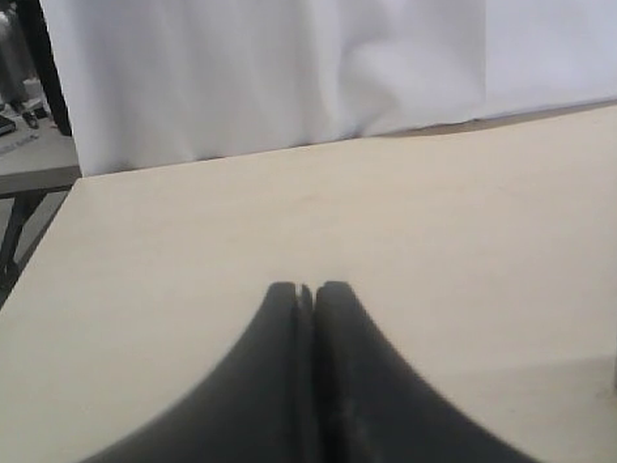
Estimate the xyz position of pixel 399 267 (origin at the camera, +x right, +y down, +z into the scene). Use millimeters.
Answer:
(68, 27, 482)

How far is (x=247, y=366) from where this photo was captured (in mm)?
86

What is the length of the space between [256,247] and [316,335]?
0.43 meters

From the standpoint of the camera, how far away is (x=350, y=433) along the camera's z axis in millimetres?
69

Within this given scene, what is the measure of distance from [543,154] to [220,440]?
588 mm

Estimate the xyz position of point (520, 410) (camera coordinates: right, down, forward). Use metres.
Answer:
(0.114, 0.095, 0.355)

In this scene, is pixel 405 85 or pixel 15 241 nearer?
pixel 405 85

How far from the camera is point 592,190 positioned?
1.755 feet

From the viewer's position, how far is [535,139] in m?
0.63

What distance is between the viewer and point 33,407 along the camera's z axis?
0.41m

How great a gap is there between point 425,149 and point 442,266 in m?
0.20

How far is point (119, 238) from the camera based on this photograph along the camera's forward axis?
1.911 ft

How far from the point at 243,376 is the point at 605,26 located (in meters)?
0.67

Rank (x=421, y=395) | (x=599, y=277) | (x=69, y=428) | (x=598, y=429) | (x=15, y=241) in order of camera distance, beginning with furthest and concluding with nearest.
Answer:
(x=15, y=241) > (x=599, y=277) > (x=69, y=428) > (x=598, y=429) > (x=421, y=395)

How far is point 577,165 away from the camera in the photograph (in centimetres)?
57.5

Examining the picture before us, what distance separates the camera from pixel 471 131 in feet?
2.19

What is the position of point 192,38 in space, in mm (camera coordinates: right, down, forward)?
(-115, -191, 629)

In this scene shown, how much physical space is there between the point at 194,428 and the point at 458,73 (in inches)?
24.52

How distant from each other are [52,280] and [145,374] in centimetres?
16.4

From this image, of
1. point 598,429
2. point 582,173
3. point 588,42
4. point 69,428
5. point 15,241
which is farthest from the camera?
point 15,241

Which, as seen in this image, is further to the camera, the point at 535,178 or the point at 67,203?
the point at 67,203

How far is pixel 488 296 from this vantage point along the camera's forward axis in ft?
1.44

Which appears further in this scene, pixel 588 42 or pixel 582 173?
pixel 588 42
